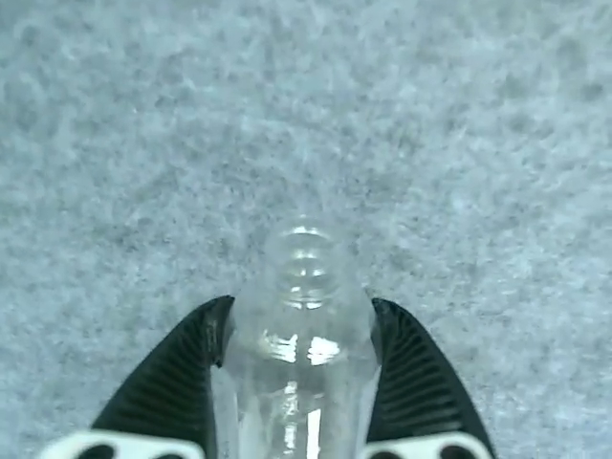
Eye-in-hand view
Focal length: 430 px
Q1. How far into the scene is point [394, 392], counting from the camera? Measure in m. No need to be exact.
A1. Point [394, 392] sits about 0.09 metres away.

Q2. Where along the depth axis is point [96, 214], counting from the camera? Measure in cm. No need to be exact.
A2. 12 centimetres.

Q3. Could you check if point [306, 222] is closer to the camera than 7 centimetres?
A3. No.

